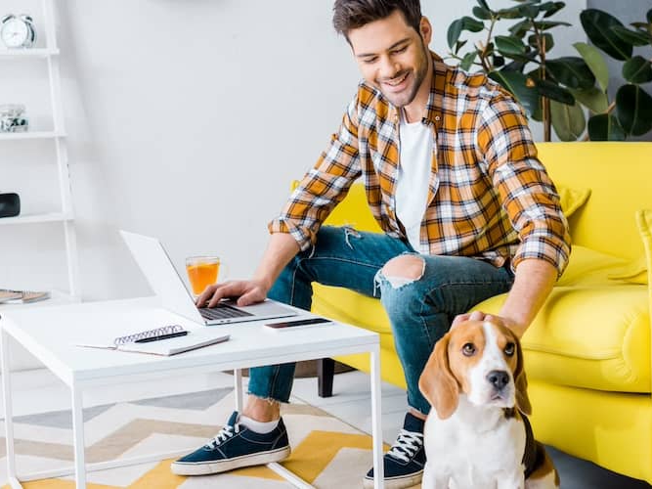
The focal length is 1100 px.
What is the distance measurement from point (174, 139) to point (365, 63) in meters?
1.79

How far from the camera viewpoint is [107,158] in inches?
148

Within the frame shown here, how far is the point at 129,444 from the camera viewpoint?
8.76ft

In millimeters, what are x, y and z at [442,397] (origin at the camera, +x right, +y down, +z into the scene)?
(186, 244, 1758)

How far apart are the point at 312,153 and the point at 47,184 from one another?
0.98 metres

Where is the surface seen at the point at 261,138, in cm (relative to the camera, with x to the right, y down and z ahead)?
(-23, -39, 400)

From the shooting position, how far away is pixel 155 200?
3.85m

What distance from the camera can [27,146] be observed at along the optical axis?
366 centimetres

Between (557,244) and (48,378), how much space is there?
83.2 inches

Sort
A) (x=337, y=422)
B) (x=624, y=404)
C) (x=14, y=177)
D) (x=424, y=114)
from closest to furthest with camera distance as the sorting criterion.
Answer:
1. (x=624, y=404)
2. (x=424, y=114)
3. (x=337, y=422)
4. (x=14, y=177)

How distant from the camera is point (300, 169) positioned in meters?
4.07

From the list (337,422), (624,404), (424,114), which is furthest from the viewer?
(337,422)

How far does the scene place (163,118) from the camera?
384cm

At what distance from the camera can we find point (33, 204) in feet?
12.1

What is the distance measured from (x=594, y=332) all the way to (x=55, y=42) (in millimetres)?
2257

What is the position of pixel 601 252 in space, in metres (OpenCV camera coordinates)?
(0.68, 0.02, 2.72)

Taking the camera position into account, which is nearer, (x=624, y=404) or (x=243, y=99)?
(x=624, y=404)

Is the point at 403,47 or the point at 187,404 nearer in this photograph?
the point at 403,47

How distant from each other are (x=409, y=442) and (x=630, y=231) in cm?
85

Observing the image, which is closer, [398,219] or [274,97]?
[398,219]

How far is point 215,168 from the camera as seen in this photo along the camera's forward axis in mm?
3928

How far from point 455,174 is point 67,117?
1885 millimetres

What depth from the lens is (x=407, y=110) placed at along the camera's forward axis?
2340 mm
